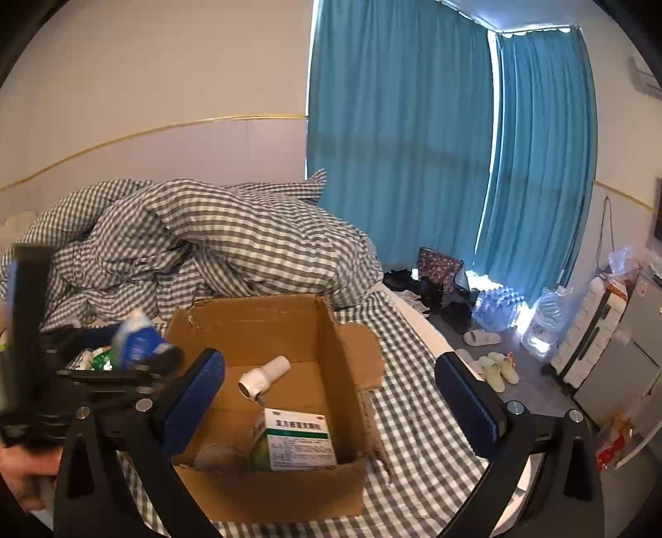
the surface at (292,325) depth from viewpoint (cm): 43
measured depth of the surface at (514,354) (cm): 125
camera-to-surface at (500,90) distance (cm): 135
